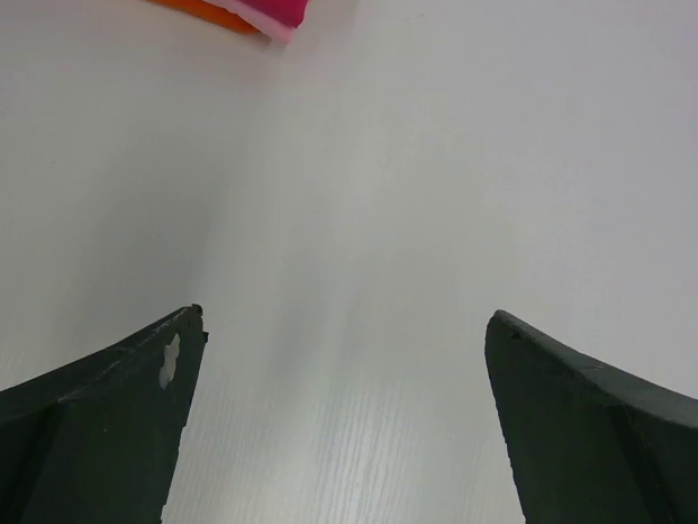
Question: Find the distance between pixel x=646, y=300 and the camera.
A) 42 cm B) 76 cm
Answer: A

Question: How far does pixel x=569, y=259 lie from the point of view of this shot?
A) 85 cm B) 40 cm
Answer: B

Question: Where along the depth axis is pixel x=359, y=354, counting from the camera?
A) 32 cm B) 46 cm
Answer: A

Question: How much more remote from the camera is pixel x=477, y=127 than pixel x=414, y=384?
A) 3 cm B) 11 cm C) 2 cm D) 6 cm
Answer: D

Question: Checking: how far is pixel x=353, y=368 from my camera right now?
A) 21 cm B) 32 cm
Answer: B

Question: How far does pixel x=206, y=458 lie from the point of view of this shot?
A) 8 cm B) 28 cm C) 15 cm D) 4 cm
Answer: B

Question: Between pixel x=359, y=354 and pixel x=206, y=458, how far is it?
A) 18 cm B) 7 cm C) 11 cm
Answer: C

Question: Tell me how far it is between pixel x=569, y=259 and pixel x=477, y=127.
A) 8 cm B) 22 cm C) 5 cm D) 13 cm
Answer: D

